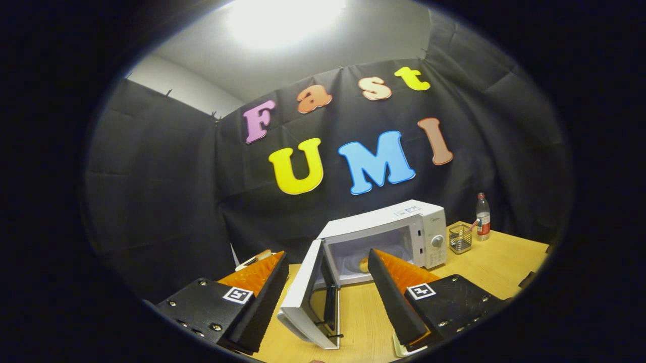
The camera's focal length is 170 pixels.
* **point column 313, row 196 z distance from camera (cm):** 84
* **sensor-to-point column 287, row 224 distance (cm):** 84
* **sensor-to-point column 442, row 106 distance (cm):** 69
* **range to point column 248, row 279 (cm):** 9
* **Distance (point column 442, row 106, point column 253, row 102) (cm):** 130
